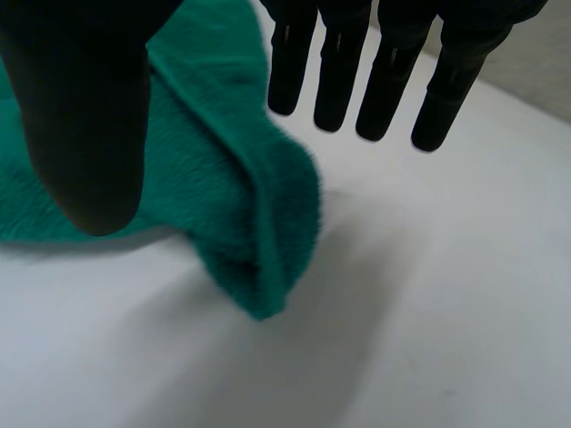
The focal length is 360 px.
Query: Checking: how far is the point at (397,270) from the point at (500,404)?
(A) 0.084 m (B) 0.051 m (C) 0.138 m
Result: (A) 0.084 m
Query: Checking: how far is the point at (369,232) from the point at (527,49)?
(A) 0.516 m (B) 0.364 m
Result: (A) 0.516 m
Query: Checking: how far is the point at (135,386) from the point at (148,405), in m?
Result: 0.009 m
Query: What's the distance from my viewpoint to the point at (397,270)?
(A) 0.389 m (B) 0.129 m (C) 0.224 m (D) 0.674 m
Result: (C) 0.224 m
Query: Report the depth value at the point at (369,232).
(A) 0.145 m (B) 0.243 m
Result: (B) 0.243 m
